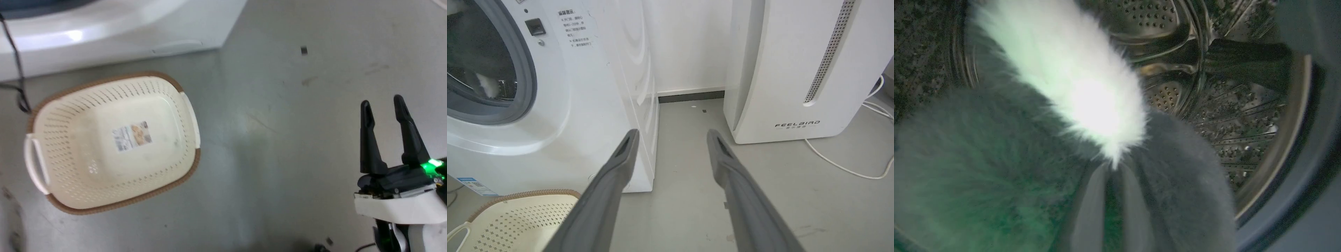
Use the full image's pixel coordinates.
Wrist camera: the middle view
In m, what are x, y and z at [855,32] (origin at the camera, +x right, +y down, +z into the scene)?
(0.408, -0.200, 0.351)

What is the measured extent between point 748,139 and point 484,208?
2.542 feet

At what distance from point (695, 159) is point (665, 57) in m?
0.455

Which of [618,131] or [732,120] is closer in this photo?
[618,131]

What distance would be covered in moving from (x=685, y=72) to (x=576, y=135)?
58.3cm

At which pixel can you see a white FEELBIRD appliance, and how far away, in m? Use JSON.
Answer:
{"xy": [795, 70], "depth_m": 0.418}

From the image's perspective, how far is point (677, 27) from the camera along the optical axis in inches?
26.76

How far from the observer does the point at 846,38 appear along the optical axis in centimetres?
36.1

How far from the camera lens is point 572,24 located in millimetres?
225

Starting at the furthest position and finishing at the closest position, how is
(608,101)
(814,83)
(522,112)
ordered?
1. (814,83)
2. (522,112)
3. (608,101)

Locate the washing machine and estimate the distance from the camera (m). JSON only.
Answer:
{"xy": [586, 104], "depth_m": 0.309}

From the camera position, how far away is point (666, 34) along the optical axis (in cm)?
69.7

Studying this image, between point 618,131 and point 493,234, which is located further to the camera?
point 493,234

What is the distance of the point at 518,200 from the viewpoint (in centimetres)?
41.4

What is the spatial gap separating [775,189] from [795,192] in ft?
0.170

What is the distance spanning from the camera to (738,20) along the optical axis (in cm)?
45.9

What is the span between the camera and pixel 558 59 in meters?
0.275

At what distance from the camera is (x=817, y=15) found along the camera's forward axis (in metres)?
0.336

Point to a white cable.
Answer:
(849,170)

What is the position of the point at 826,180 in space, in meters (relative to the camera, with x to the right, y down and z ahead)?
(0.472, 0.171, 0.499)
